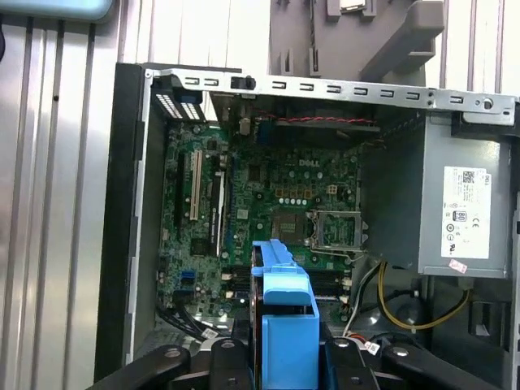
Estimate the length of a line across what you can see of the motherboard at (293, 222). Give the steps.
True size ≈ 24.7 cm
Edge pixels: (163, 215), (364, 226)
Size in the image = √((364 − 163)² + (226 − 215)²) = 201 px
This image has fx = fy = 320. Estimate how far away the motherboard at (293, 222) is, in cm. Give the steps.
Depth = focal length × true size / size in the image = 320 × 24.7 / 201 = 39.3 cm
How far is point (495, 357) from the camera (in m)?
0.297
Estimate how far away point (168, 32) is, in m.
0.428
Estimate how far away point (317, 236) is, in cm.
40.3
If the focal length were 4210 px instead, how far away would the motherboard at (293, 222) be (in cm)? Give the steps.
Depth = focal length × true size / size in the image = 4210 × 24.7 / 201 = 517.3 cm
